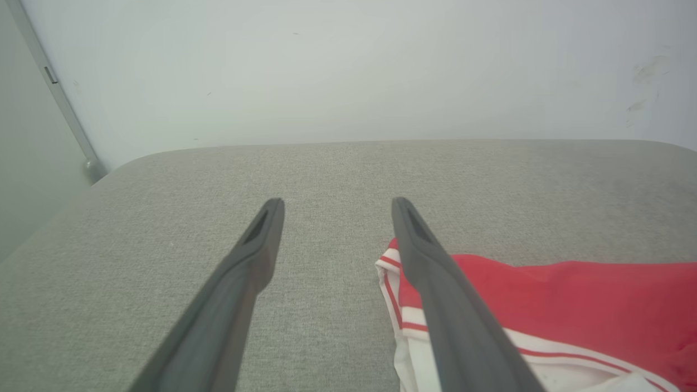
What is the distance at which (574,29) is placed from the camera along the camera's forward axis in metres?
0.557

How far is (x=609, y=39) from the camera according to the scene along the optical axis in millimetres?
569

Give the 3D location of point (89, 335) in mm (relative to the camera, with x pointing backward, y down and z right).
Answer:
(-196, 104, -192)

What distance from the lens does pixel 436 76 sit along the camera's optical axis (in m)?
0.602

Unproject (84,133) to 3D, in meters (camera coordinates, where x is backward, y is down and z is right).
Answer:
(-0.652, -0.155, -0.660)

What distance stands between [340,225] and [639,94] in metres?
0.879

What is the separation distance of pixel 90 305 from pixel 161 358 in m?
0.240

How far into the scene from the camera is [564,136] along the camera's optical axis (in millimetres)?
693

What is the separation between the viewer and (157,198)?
1.092 ft

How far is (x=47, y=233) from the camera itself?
0.298 meters

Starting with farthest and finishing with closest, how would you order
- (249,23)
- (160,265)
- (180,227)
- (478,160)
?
(249,23) > (478,160) > (180,227) > (160,265)

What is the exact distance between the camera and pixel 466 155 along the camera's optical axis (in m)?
0.424

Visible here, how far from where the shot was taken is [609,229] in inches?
10.87

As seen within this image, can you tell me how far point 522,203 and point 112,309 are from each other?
0.409 meters

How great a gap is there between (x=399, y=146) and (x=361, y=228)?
9.01 inches

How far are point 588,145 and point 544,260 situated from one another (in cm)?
36.0

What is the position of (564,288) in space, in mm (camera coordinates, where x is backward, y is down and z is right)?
(-209, 72, 168)

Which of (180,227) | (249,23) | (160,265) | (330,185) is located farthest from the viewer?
(249,23)

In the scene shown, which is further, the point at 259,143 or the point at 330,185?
the point at 259,143

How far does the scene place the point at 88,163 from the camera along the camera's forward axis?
66.3 cm

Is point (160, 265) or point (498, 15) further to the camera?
point (498, 15)

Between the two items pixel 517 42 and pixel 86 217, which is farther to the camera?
pixel 517 42

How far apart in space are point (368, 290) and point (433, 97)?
1.773ft
